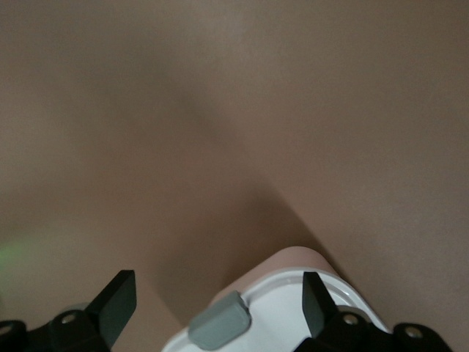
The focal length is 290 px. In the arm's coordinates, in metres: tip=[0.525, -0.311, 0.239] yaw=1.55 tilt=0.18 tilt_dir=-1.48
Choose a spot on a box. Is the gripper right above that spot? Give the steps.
Box: pixel (294, 268)
Going straight down, the gripper lands at: (260, 204)
Offset right in the picture ≈ 0.045 m
Offset up in the picture ≈ -0.031 m
Picture right, in the arm's axes = (cos(yaw), sin(yaw)) = (cos(1.55), sin(1.55)) = (0.021, 1.000)
Picture up, in the arm's axes = (-sin(yaw), cos(yaw)) = (-1.000, 0.021)
Move = offset right × picture right + offset up × picture up = 0.045 × (0.021, 1.000) + (-0.031) × (-1.000, 0.021) = (0.032, 0.044) m
Goal = tip + move = (0.525, -0.311) + (0.032, 0.044) = (0.557, -0.267) m
Length of the move = √(0.032² + 0.044²) = 0.054 m
Lined up (within 0.02 m)? 0.054 ≥ 0.02, so no
